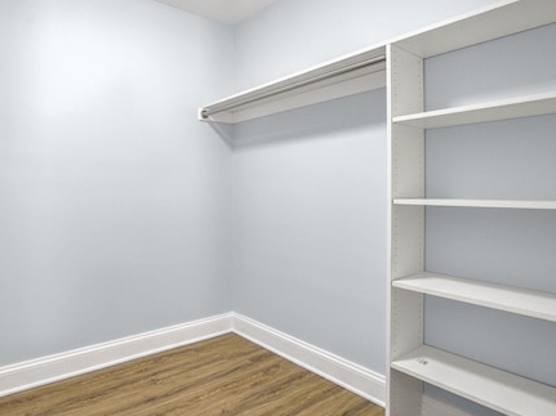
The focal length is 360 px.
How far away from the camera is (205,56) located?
9.59 ft

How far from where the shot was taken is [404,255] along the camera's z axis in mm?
1853

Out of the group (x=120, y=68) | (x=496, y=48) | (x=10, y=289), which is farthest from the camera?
(x=120, y=68)

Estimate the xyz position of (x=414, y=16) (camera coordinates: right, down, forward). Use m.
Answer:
(0.72, -1.03, 1.98)

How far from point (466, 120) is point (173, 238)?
6.82 ft

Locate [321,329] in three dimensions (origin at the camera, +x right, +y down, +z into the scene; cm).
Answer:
(28, 81, 251)

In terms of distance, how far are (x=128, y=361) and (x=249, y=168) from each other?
67.9 inches

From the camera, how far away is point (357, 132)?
7.46ft

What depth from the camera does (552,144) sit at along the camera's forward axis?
1.60 meters

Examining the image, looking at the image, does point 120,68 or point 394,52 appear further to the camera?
point 120,68

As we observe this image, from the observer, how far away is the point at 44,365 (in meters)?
2.17

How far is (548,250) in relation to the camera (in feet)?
5.37

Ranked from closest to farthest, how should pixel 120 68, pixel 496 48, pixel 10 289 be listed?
pixel 496 48, pixel 10 289, pixel 120 68

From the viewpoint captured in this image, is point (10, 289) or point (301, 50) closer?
point (10, 289)

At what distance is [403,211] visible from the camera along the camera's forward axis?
1.83 metres

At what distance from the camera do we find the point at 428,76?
1.92 meters

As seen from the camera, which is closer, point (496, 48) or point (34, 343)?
point (496, 48)

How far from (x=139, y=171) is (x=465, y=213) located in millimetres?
2073

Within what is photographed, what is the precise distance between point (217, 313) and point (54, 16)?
252cm

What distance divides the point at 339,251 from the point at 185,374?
1306 millimetres

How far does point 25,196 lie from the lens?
208 cm

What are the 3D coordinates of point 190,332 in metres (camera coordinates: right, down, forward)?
(-0.72, 1.00, 2.87)

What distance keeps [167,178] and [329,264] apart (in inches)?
53.9
